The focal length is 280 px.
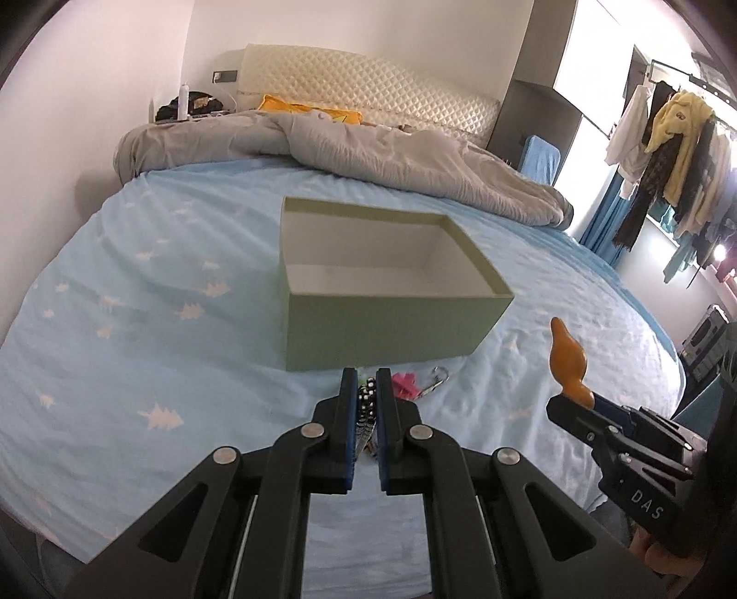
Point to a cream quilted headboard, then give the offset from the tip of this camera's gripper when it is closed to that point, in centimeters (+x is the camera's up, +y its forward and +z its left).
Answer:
(369, 88), offset (134.1, 122.8, -2.8)

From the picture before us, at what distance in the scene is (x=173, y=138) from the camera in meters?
0.541

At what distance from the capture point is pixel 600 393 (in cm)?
33.5

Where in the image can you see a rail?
(693, 80)

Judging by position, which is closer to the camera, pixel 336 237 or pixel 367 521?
pixel 367 521

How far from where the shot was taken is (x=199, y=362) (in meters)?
0.251

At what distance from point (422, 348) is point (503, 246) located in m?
0.485

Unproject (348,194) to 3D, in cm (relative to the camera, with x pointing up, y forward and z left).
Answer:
(26.0, 64.0, 4.0)

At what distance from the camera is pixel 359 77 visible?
1.304 meters

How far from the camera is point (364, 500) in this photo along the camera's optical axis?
0.626 ft

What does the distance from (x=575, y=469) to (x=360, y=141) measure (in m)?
0.967

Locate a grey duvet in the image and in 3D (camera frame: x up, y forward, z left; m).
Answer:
(369, 152), at (0.434, 0.736, -0.013)

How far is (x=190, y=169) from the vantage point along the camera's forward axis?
57.9 centimetres

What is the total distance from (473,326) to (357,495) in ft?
0.682

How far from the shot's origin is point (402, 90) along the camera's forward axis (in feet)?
4.545

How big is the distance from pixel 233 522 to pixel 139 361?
277mm

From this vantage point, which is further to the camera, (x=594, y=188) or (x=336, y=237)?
(x=594, y=188)

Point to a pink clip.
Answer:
[406, 385]

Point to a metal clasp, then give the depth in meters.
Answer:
(438,376), 0.311 meters

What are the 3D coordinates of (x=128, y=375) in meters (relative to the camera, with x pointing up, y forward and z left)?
(-0.074, 0.209, 0.243)

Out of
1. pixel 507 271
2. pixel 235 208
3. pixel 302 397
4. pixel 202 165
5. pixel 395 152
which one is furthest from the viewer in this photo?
pixel 395 152

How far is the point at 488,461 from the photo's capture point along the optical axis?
0.064 meters
